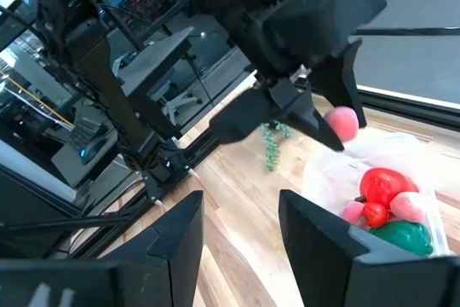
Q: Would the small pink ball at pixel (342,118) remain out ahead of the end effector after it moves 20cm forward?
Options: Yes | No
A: No
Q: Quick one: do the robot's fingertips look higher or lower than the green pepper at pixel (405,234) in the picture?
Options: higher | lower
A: higher
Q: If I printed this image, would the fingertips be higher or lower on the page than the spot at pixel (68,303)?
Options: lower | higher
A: higher
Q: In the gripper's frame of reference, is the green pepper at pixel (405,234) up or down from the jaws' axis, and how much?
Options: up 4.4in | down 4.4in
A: down 4.4in
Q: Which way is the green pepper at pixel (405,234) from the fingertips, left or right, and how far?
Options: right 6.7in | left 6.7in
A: right 6.7in
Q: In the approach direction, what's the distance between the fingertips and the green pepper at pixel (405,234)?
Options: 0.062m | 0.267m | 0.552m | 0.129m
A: 0.129m
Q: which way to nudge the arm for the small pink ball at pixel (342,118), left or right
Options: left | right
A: right
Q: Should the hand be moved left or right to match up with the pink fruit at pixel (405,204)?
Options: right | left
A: right
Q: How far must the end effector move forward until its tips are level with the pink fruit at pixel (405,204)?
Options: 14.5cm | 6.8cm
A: 14.5cm
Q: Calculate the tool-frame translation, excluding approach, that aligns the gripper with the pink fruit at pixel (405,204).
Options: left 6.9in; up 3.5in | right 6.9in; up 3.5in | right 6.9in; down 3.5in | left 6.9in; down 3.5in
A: right 6.9in; down 3.5in
